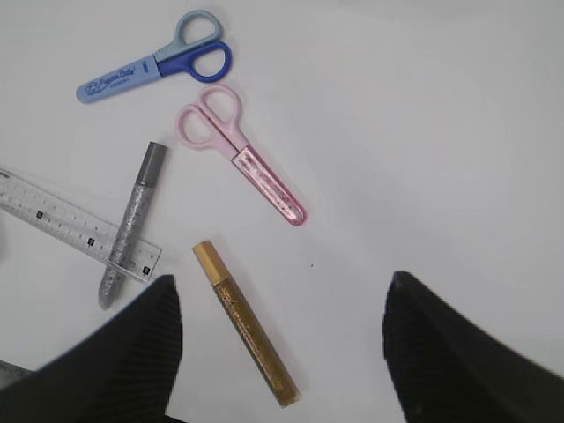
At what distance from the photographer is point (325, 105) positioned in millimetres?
312

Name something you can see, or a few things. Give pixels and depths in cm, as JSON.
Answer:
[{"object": "gold glue pen", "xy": [248, 321], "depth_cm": 30.7}]

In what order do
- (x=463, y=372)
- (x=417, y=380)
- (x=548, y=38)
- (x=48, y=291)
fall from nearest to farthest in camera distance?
(x=463, y=372), (x=417, y=380), (x=548, y=38), (x=48, y=291)

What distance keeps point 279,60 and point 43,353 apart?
29.0cm

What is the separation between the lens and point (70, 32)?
0.340 m

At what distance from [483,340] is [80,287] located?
32.2 centimetres

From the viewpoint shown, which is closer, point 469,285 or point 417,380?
point 417,380

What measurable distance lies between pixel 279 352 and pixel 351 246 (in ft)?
0.306

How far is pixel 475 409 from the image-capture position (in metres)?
0.071

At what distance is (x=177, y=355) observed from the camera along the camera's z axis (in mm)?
113

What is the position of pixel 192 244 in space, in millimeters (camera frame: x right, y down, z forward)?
(-69, 37, 325)

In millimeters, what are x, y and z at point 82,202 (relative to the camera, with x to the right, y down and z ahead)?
(-156, 6, 337)

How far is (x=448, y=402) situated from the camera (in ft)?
0.267

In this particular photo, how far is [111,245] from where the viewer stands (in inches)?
12.65

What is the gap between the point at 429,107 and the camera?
302 millimetres

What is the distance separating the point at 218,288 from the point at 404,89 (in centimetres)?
19.3

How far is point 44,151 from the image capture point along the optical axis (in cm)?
34.2

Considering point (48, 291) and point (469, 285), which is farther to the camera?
point (48, 291)
